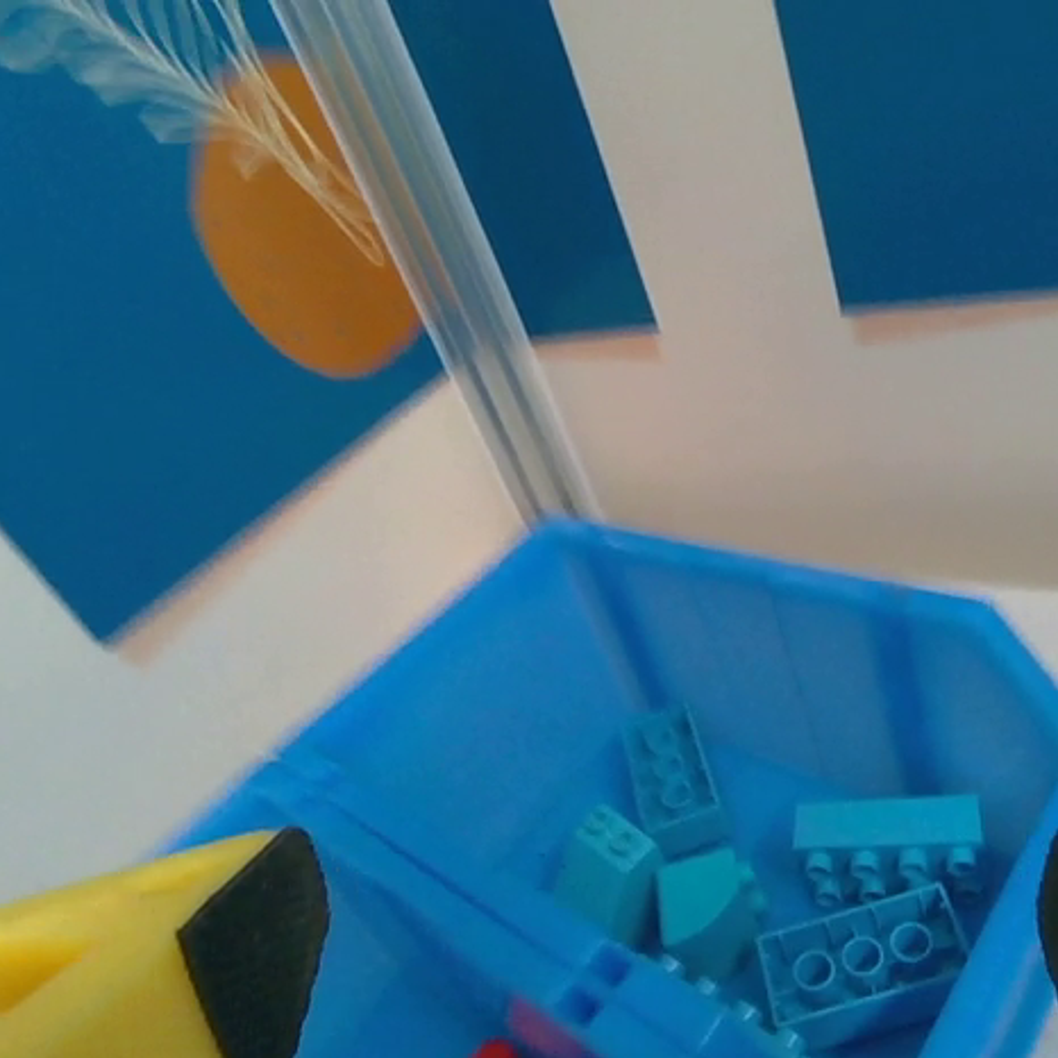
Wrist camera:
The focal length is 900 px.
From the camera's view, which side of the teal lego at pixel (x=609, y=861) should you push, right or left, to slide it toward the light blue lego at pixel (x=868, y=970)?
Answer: Left
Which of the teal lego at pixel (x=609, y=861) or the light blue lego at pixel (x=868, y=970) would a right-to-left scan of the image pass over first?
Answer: The light blue lego
